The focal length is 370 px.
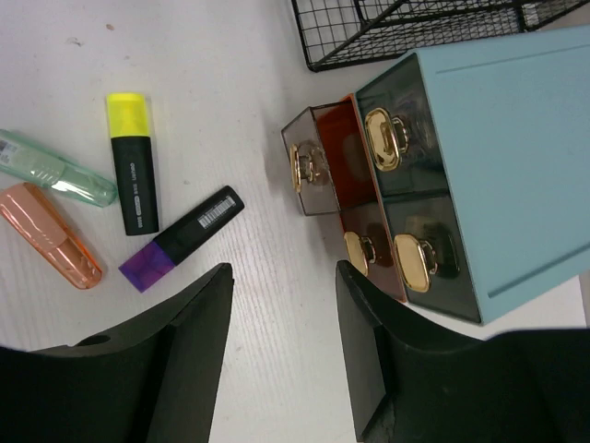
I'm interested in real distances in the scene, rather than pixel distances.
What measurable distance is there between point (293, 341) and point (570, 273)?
21.5 centimetres

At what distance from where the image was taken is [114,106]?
26.2cm

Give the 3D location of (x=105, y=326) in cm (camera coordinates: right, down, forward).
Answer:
(-14.3, 7.6, 27.1)

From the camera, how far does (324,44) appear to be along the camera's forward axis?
337 millimetres

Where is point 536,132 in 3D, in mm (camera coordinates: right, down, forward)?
(154, -59, 231)

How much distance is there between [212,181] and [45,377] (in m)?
0.27

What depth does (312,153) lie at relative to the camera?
276 mm

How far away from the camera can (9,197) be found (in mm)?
240

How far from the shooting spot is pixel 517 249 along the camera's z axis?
22.3cm

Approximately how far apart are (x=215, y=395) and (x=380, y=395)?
6.8cm

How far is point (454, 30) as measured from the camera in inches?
15.45

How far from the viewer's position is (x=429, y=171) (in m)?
0.21

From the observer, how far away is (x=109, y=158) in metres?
0.27

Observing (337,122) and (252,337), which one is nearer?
(337,122)

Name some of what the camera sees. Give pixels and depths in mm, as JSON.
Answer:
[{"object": "purple highlighter", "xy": [180, 238], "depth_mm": 276}]

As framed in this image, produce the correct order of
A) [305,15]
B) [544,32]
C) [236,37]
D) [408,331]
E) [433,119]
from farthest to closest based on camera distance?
[305,15] > [236,37] > [544,32] > [433,119] > [408,331]

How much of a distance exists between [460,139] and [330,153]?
94 mm
